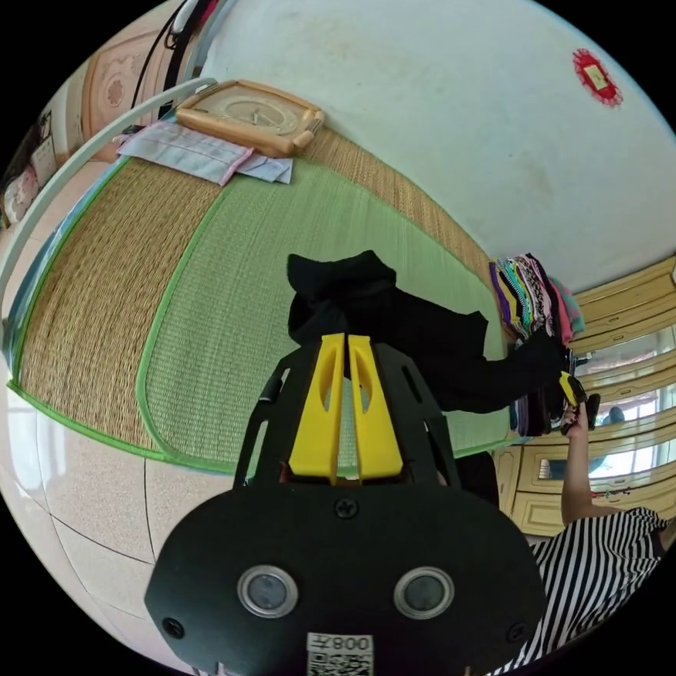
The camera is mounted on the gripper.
Say the depth of point x=403, y=273. Give it in centimeters.
58.8 cm.

Depth reading at point x=349, y=239 in centimeters?
50.9 cm.

Work out how far point x=196, y=297 is from the camera's viewpoint. Give it in centimeters.
31.0 cm.

Checking: how far is point x=161, y=344 from point x=349, y=239 in centimeters?
45.6 cm.

Guess how far point x=477, y=294 is from the lens. Give it in centimeters.
84.9 cm.

Let me know the depth of point x=161, y=344. Give it in centimeters.
26.7 cm.

How far does point x=273, y=168 sit from point x=196, y=297 in centimeters?
38.0 cm.

Determine whether point x=273, y=168 is positioned farther from the camera than point x=473, y=287.
No.

